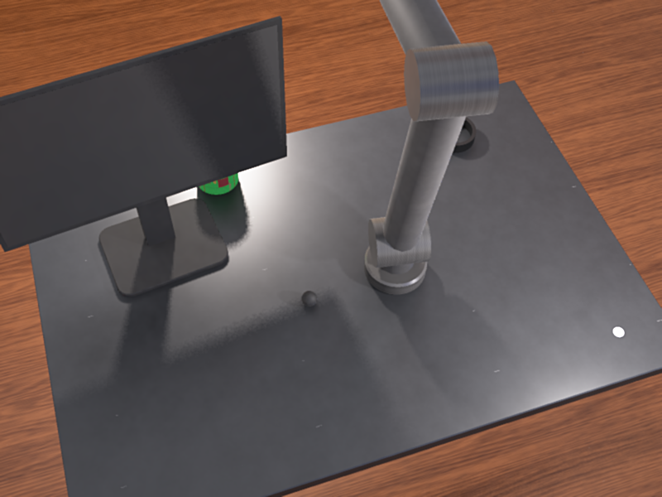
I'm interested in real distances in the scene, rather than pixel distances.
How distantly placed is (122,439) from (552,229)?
0.908 meters

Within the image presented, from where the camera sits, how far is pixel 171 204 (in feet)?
5.443

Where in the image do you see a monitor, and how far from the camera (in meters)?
[143, 150], 1.364 meters

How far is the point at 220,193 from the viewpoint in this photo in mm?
1666

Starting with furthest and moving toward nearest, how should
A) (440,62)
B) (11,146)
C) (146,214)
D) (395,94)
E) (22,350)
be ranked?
(395,94)
(22,350)
(146,214)
(11,146)
(440,62)

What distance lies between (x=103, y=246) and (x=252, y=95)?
1.478 ft

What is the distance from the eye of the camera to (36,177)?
1308mm

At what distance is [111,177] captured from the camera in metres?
1.381

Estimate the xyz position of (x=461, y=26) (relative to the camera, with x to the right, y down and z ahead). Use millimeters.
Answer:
(523, -888, 3294)

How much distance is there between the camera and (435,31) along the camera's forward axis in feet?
3.429

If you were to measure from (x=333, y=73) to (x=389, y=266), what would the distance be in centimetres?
176.2

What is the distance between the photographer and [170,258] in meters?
1.574

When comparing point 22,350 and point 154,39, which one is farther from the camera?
point 154,39

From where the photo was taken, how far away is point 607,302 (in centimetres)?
154.7

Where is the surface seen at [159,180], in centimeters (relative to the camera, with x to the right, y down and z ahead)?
(-30.1, -11.8, 144.0)

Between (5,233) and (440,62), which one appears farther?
(5,233)

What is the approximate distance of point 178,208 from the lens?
5.384ft

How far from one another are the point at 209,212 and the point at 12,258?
1.262 meters
